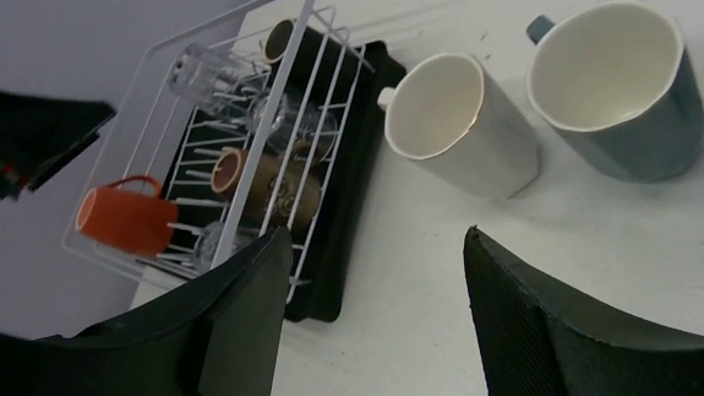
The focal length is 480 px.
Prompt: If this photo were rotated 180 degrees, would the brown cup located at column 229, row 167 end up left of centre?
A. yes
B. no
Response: B

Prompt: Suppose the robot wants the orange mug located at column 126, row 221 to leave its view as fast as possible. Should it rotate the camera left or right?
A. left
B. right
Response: B

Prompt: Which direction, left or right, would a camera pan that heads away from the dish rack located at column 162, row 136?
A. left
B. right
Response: B

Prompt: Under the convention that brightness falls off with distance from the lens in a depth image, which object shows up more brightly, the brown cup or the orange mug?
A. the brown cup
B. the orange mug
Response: A

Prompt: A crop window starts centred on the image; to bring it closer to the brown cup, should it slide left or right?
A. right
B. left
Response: B

